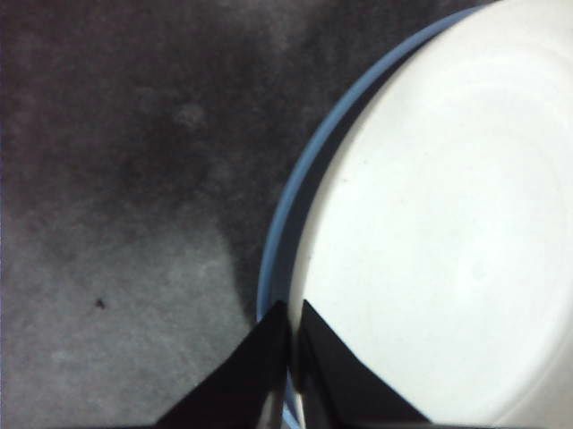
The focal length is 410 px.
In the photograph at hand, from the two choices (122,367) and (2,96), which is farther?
(122,367)

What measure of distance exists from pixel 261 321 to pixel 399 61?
0.348 ft

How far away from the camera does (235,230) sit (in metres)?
0.150

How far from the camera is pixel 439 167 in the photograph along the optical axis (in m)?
0.151

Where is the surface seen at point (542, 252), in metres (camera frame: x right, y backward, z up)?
(0.119, -0.196, -0.018)

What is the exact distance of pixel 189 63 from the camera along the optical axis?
128 millimetres

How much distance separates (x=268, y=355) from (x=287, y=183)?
76mm

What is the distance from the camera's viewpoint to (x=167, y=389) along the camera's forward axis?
157 millimetres

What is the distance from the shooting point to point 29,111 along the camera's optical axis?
11.5 cm

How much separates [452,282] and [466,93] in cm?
7.7

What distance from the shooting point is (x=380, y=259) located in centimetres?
14.9

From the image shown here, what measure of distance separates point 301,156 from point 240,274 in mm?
51

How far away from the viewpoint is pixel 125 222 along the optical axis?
5.27 inches

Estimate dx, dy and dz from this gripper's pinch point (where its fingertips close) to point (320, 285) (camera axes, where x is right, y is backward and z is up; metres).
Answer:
(0.008, -0.011, 0.006)

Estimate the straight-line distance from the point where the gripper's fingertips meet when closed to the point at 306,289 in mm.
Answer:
10

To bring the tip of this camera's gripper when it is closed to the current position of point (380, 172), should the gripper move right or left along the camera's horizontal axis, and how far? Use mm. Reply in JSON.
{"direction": "right", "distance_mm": 29}

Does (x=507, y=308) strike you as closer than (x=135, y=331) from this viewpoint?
No

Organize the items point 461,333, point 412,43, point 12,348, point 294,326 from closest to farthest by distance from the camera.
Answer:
point 294,326
point 12,348
point 412,43
point 461,333

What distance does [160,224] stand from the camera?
13.9cm

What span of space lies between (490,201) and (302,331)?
4.36 inches

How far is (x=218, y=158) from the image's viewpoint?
0.140 metres

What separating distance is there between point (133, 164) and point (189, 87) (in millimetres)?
30

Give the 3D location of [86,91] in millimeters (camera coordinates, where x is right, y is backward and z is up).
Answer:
(-60, -119, 36)

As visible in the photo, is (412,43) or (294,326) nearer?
(294,326)

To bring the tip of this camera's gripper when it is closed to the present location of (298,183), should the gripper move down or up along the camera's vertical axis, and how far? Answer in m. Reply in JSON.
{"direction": "up", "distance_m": 0.041}

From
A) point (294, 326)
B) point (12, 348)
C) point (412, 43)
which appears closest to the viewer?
point (294, 326)

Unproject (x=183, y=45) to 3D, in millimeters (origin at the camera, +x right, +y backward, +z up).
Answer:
(-34, -126, 53)
